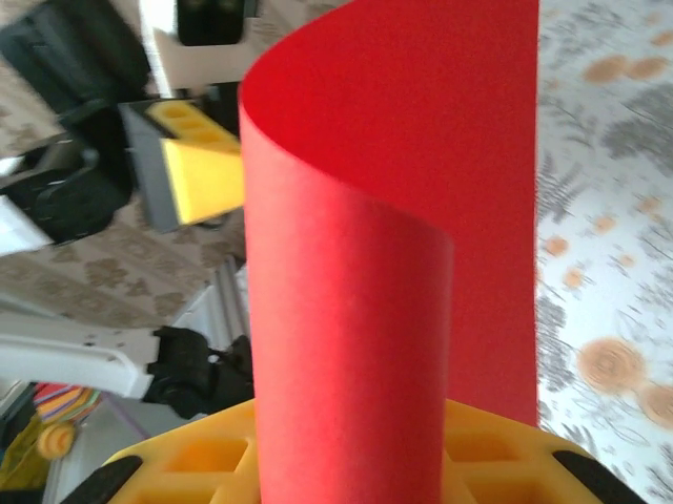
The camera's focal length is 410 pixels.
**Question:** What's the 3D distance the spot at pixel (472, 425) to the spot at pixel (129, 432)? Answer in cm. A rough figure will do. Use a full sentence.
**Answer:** The segment joining the spot at pixel (472, 425) and the spot at pixel (129, 432) has a length of 81 cm.

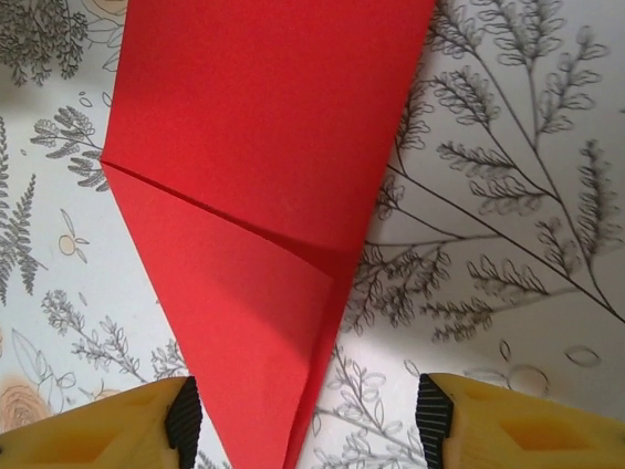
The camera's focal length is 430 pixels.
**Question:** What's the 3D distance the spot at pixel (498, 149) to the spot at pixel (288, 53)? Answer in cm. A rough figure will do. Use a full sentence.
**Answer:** The segment joining the spot at pixel (498, 149) and the spot at pixel (288, 53) has a length of 6 cm.

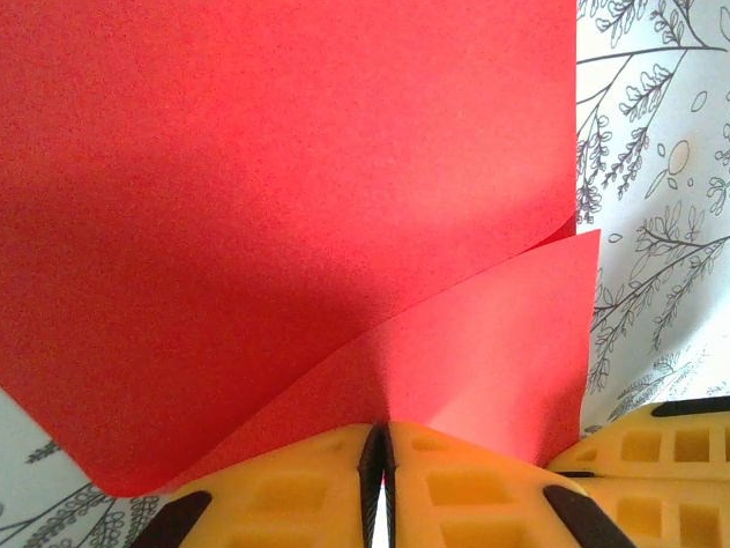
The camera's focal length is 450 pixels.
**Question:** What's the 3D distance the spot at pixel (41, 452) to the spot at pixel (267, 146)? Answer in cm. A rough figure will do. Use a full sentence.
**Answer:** The segment joining the spot at pixel (41, 452) and the spot at pixel (267, 146) has a length of 5 cm.

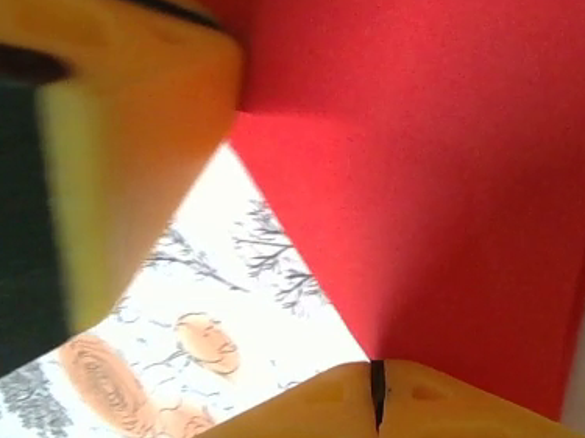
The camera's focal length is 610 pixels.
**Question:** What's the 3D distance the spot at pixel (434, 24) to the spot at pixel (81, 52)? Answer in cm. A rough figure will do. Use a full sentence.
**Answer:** The segment joining the spot at pixel (434, 24) and the spot at pixel (81, 52) has a length of 4 cm.

